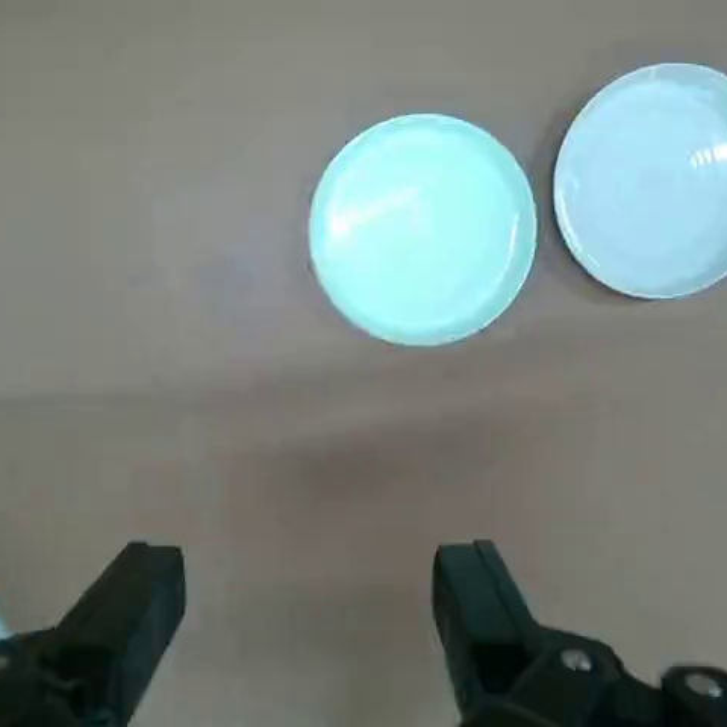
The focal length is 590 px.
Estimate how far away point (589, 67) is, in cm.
47.7
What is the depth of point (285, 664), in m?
0.546
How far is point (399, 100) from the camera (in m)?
0.477
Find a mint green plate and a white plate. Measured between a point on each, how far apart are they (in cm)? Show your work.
Mint green plate: at (424, 215), depth ≈ 49.2 cm
White plate: at (667, 173), depth ≈ 49.0 cm
Difference in the image plane ≈ 20.8 cm
Depth difference = 49.2 − 49.0 = 0.2 cm
Total distance = √(difference in the image plane² + depth difference²) = √(20.8² + 0.2²) = 20.8 cm
